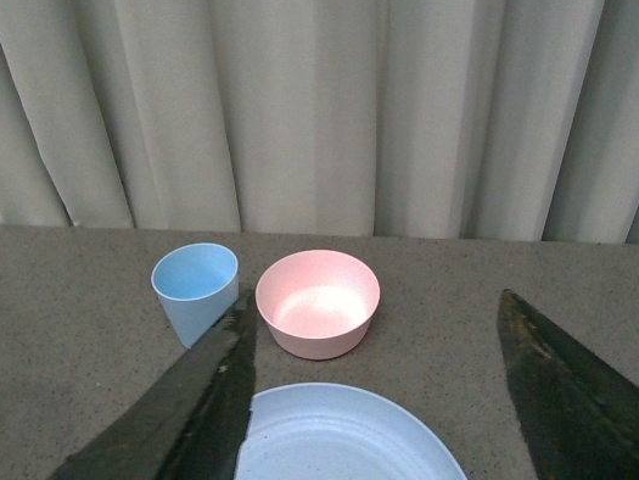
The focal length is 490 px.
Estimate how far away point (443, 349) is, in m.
0.467
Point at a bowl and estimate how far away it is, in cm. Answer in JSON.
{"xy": [319, 296], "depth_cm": 52.5}
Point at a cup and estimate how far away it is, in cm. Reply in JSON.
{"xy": [195, 279], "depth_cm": 48.0}
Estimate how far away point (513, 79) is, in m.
0.541
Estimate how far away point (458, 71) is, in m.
0.503
